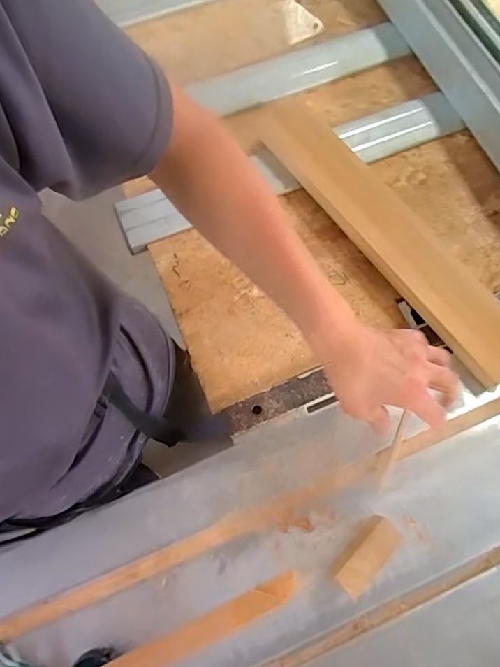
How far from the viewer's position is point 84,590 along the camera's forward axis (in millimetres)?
491

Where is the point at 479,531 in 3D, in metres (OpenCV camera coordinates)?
(0.258, 0.223, 0.488)

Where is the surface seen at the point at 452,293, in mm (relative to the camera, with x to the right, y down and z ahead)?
(259, -50, 562)

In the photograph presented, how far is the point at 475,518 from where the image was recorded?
0.492 m

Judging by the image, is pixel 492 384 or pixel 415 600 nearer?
pixel 415 600

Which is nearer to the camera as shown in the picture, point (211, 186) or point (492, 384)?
point (211, 186)

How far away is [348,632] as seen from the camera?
47.5 cm

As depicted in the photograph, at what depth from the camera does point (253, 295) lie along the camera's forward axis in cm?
61.8

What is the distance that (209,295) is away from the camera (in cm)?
62.0

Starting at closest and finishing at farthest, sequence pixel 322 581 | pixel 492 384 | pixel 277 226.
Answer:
1. pixel 277 226
2. pixel 322 581
3. pixel 492 384

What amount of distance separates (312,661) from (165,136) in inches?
20.89

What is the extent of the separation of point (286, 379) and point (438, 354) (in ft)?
0.643

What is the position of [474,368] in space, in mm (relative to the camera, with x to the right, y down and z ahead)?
(276, 43, 538)

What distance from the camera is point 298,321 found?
1.331ft

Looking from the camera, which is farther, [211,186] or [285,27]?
[285,27]

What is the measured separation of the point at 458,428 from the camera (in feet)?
1.744

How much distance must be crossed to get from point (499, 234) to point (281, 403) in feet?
1.331

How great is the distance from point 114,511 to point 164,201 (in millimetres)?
428

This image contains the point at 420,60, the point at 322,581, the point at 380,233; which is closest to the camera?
the point at 322,581

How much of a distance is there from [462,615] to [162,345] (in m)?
0.462

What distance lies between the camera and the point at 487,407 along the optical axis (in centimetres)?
54.3

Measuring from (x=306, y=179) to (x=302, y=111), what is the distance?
143 mm

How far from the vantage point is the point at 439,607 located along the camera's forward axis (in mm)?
477
